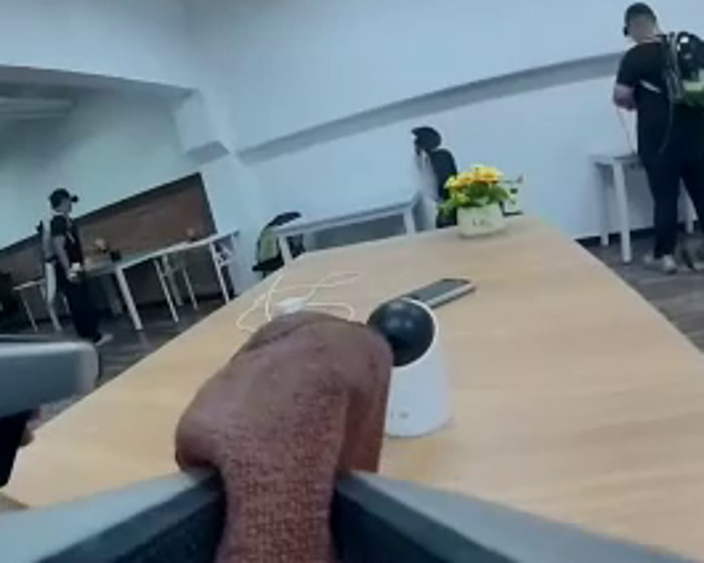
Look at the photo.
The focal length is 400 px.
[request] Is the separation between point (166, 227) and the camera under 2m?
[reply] No
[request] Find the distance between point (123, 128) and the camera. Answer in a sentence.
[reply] Point (123, 128) appears at a camera distance of 3.73m.
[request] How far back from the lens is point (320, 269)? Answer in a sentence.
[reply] The depth at point (320, 269) is 1.11m.
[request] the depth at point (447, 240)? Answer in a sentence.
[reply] From the lens, point (447, 240) is about 1.10m away.
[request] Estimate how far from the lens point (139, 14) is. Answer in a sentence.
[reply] From where the picture was taken, point (139, 14) is about 2.51m away.
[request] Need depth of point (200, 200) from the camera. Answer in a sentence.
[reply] Along the camera's viewing axis, point (200, 200) is 3.83m out.
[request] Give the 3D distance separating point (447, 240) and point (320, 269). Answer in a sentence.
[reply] Going straight from point (447, 240) to point (320, 269) covers 0.36m.
